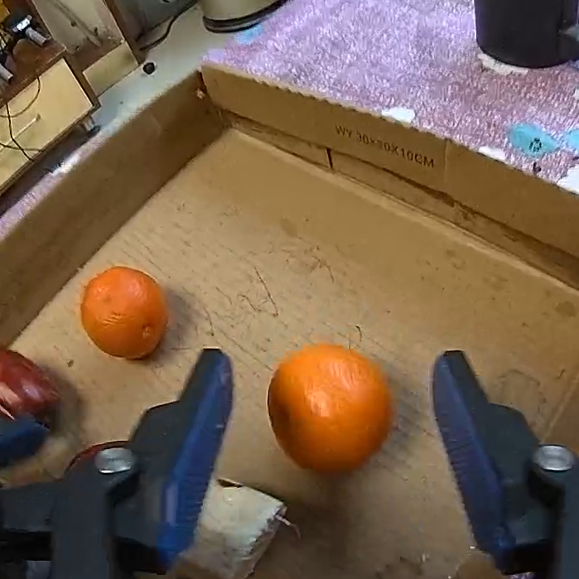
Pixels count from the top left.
Which is the far one, the dark pot or the shallow cardboard box? Format: JSON
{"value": "dark pot"}
Which of the orange and the larger red date is at the greater distance from the camera? Format: JSON
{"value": "larger red date"}
